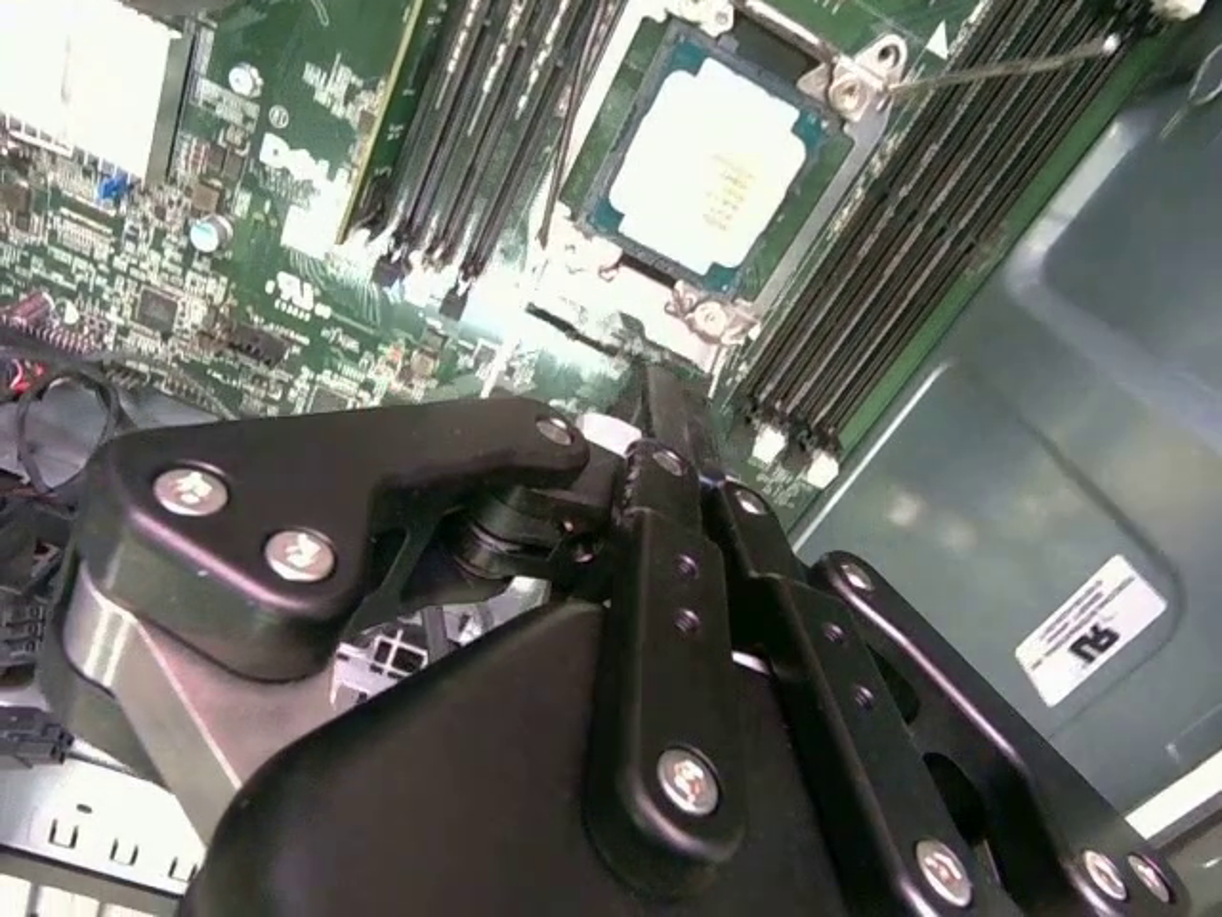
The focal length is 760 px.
| the cpu distance from lens | 20.3 cm |
| width of the cpu | 4.4 cm |
